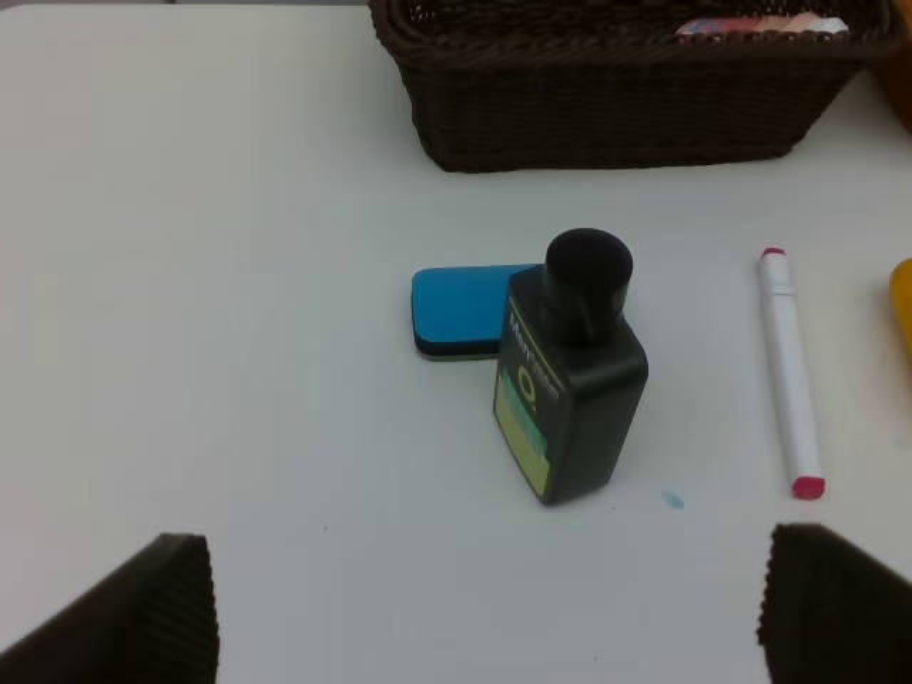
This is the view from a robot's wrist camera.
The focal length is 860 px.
If this photo were rotated 90 degrees clockwise, would the dark green pump bottle seen at x=572, y=364 end up below or above the marker seen at x=780, y=312? above
Would pulling the dark green pump bottle seen at x=572, y=364 toward the marker seen at x=780, y=312 mean dragging it to the right in the image? yes
